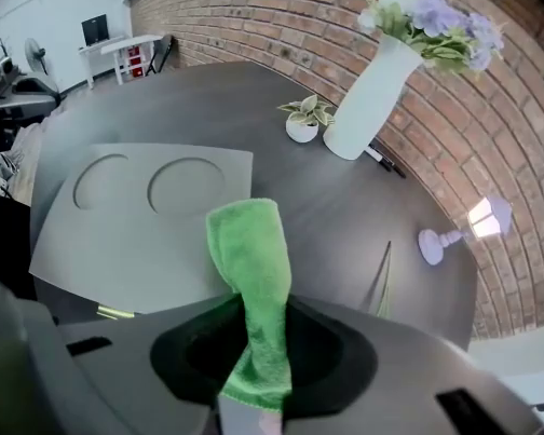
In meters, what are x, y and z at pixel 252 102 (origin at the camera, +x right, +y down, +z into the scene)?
(-0.047, -0.285, 0.351)

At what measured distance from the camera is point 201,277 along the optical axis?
0.372 feet

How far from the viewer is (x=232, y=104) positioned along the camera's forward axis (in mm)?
328

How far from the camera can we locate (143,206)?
126 mm

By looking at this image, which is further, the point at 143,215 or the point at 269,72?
the point at 269,72

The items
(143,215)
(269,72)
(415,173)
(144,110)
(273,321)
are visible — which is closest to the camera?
(273,321)

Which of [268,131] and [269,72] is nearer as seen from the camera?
[268,131]

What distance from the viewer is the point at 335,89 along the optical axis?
430 millimetres

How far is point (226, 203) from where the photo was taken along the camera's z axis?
0.149 meters

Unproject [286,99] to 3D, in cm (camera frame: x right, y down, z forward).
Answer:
(4.3, -33.0, 39.9)

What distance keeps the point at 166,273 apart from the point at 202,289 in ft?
0.101

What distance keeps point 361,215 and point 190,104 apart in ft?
1.366

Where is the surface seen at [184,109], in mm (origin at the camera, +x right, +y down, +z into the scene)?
(-187, -232, 284)

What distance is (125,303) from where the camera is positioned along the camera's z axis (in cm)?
8.8

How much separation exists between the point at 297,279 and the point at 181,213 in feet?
0.463

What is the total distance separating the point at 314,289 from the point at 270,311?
105mm

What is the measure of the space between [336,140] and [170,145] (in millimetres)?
293

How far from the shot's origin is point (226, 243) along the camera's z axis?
0.112 metres

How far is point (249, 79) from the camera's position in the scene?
430mm

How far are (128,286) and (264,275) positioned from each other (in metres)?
0.106

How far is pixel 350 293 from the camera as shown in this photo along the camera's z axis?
0.615ft

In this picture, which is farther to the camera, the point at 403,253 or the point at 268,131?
the point at 268,131

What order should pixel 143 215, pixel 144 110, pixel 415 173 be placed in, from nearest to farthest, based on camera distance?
1. pixel 143 215
2. pixel 144 110
3. pixel 415 173
